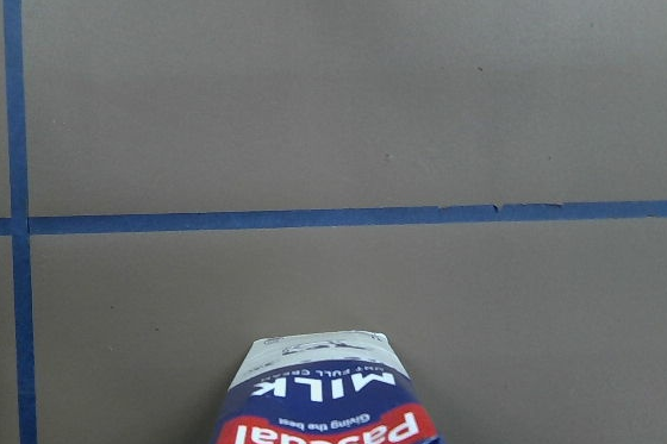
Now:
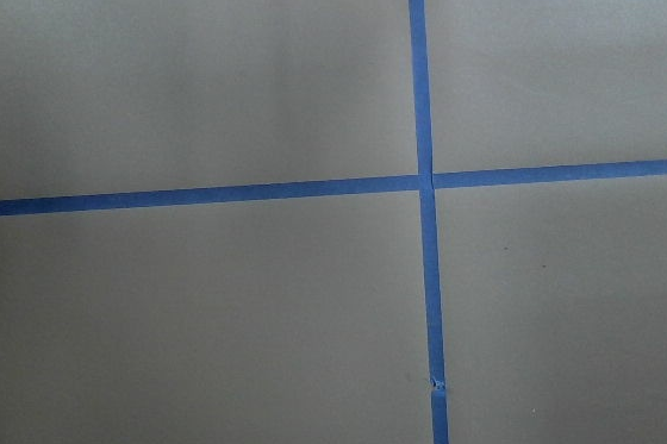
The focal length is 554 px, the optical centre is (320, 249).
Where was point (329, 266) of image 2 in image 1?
out of view
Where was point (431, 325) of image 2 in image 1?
[23, 394]
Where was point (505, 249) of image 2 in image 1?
[111, 308]
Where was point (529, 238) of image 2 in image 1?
[139, 296]
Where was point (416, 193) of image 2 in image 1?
[9, 237]
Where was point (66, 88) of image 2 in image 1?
out of view
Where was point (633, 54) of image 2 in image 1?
[266, 85]
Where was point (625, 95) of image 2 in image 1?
[256, 134]
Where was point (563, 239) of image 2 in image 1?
[180, 299]
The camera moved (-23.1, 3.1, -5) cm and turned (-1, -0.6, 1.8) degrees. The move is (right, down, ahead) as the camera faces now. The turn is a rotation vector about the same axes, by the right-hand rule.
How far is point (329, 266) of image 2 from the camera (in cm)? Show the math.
Match in image 1: out of view, so can't triangulate
Estimated depth ≈ 35.8 cm
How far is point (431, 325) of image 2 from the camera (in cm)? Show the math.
Match in image 1: (23, 394)
Lens distortion: small
Corrected for the turn = (23, 394) rotated by (1, 0.6, -1.8) degrees = (36, 392)
Parallax in x = 36 - 431 = -395 px
Pixels from centre = 36 - 320 = -284 px
Depth = (focal length · move right - pixels from centre · move ahead) / parallax = (554 · (-23.1) - (-284) · (-5)) / (-395) = (-12797.4 - 1420) / (-395) = -14217.4 / (-395) = 36.0 cm
